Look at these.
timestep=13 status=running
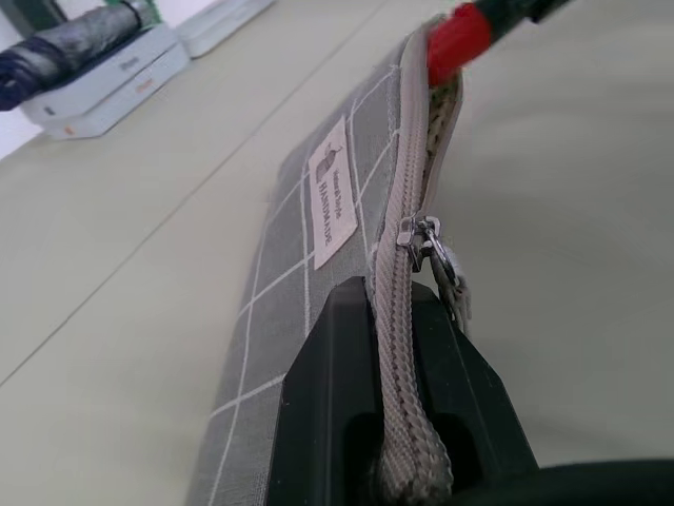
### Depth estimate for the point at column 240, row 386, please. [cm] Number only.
14.8

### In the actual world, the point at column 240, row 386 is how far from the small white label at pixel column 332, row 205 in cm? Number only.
7.2

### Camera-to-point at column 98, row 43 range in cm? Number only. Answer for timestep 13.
47.8

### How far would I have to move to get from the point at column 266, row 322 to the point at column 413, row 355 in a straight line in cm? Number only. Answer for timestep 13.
9.8

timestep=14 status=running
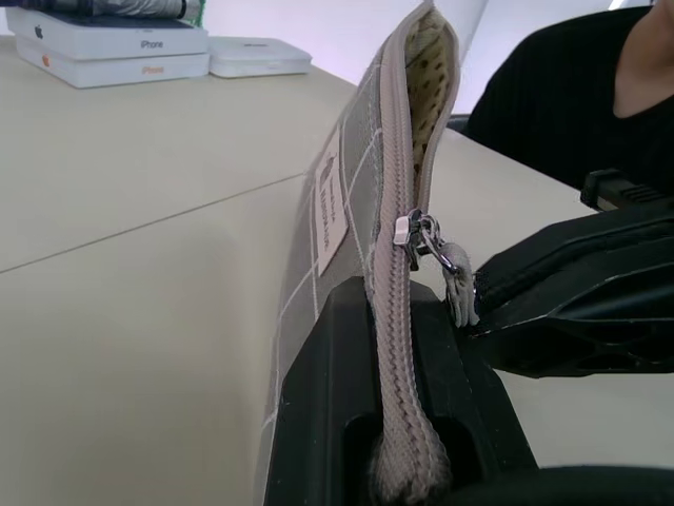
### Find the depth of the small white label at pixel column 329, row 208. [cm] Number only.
13.4

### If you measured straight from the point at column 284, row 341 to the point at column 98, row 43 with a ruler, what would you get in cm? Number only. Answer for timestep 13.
51.0

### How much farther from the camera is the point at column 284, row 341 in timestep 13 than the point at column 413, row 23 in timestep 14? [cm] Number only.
2.8

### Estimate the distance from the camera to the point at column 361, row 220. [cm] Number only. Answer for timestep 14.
10.3

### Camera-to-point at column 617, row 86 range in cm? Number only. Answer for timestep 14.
59.8

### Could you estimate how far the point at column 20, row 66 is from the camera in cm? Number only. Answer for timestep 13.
41.8

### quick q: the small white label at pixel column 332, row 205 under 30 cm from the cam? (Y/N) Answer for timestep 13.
Y

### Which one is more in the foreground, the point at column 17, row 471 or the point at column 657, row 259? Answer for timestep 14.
point at column 657, row 259

